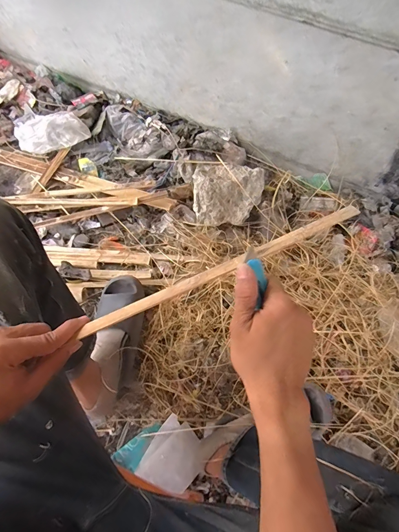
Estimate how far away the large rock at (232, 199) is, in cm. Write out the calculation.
Opposite edges: (193, 190), (263, 190)
Actual size ≈ 21.9 cm
Size in pixels = 263 − 193 = 70 px
Focal length ≈ 310 px
Depth = focal length × actual size / size in pixels = 310 × 21.9 / 70 = 97.0 cm
